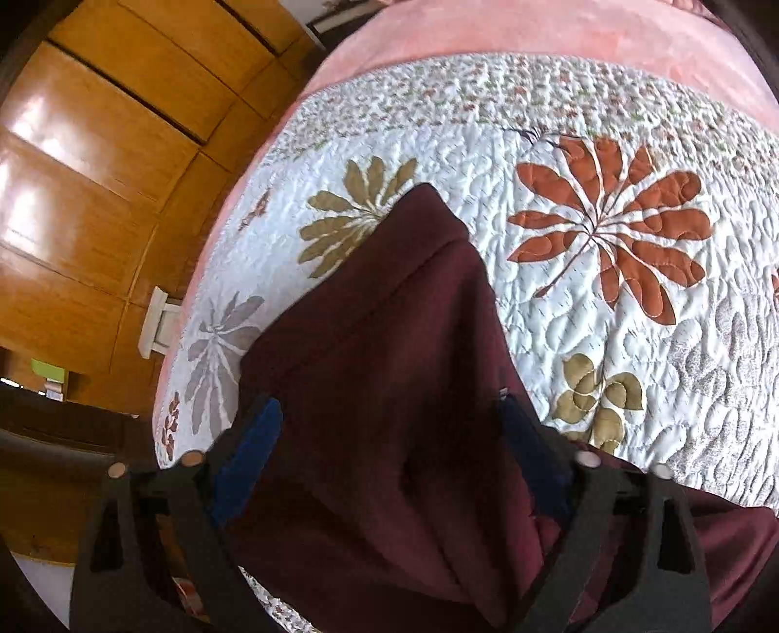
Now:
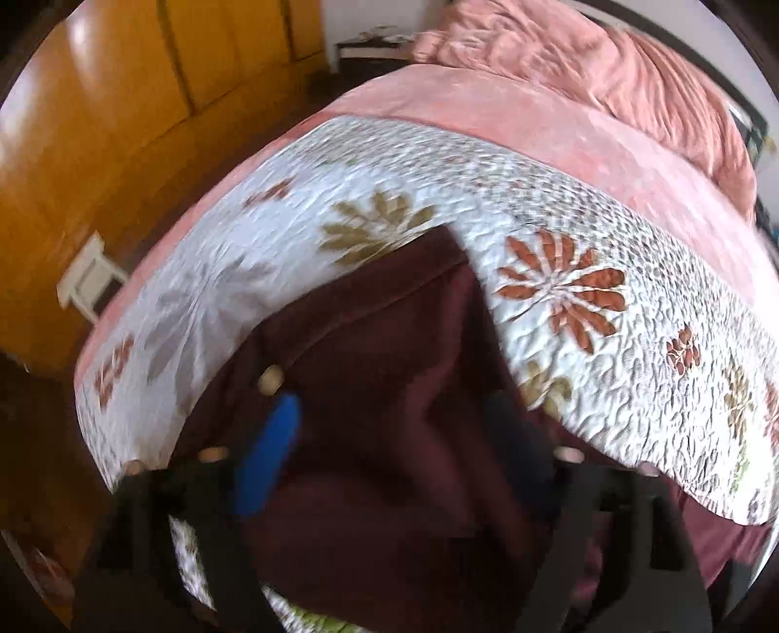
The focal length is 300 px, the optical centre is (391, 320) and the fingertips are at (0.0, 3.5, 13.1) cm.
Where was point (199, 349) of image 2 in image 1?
[221, 397]
